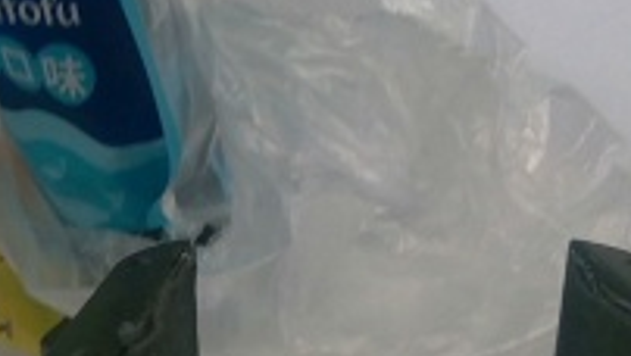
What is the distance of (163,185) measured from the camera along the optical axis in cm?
18.8

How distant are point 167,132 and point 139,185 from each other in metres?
0.020

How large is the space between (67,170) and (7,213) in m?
0.032

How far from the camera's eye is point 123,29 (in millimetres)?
161

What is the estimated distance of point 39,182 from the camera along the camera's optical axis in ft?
0.670

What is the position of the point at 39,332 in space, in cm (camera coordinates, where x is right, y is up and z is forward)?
(-9.3, -5.2, 22.4)

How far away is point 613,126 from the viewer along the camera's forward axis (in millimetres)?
283

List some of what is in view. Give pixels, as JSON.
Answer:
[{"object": "bag", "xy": [395, 220]}]

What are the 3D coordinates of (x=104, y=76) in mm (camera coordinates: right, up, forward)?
(-51, 24, 168)

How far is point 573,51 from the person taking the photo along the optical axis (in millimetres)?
332

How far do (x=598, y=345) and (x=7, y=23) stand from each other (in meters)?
0.150

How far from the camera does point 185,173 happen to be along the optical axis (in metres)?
0.188

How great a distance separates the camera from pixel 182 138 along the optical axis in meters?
0.185

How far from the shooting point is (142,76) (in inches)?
6.63
